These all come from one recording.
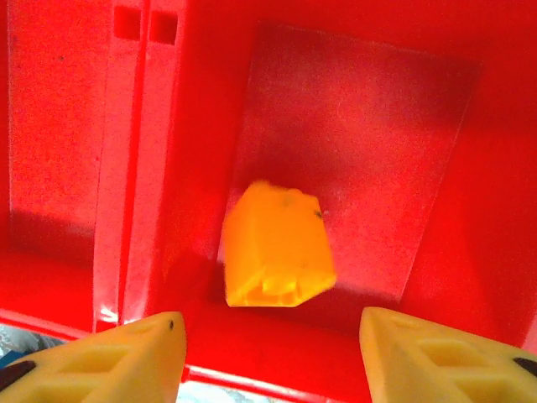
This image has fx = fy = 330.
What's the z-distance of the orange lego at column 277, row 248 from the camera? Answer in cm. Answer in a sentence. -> In camera coordinates, the orange lego at column 277, row 248 has a depth of 11.7 cm.
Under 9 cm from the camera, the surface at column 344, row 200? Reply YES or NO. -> NO
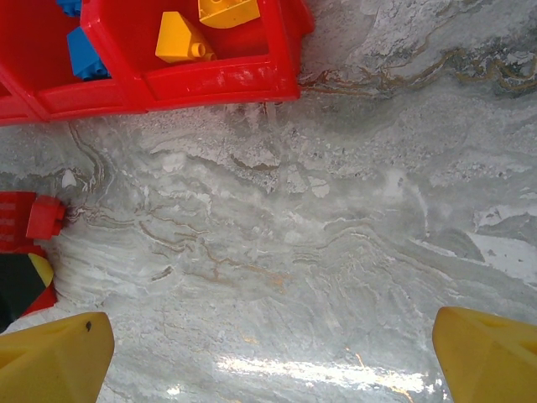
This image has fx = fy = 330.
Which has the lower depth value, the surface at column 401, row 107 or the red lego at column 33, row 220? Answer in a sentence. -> From the camera's viewpoint, the closer of the surface at column 401, row 107 and the red lego at column 33, row 220 is the surface at column 401, row 107.
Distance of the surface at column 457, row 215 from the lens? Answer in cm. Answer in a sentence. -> The surface at column 457, row 215 appears at a camera distance of 18.3 cm.
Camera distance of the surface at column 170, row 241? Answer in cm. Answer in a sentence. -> The distance between the lens and the surface at column 170, row 241 is 26.7 cm.
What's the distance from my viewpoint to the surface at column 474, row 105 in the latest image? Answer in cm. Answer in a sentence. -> From the lens, the surface at column 474, row 105 in the latest image is about 18.2 cm away.
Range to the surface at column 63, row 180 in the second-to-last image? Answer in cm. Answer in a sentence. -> The camera sees the surface at column 63, row 180 in the second-to-last image at a depth of 17.4 cm.
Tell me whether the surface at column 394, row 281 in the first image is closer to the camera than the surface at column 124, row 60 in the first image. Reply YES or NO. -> NO
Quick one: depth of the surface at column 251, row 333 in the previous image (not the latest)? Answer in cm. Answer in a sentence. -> From where the picture was taken, the surface at column 251, row 333 in the previous image (not the latest) is about 16.5 cm away.
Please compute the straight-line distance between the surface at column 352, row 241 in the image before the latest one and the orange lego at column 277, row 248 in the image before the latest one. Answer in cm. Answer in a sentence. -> In the real scene, the surface at column 352, row 241 in the image before the latest one and the orange lego at column 277, row 248 in the image before the latest one are separated by 6.1 cm, point to point.
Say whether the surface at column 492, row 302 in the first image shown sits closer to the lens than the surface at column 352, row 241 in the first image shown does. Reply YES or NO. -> YES
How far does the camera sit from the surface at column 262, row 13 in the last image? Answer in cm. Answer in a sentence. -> The camera's distance to the surface at column 262, row 13 in the last image comes out to 16.3 cm.
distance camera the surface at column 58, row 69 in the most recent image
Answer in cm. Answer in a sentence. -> Measured from the camera, the surface at column 58, row 69 in the most recent image is 29.1 cm away.
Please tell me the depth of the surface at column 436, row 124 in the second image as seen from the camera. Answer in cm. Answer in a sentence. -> The distance between the lens and the surface at column 436, row 124 in the second image is 18.9 cm.
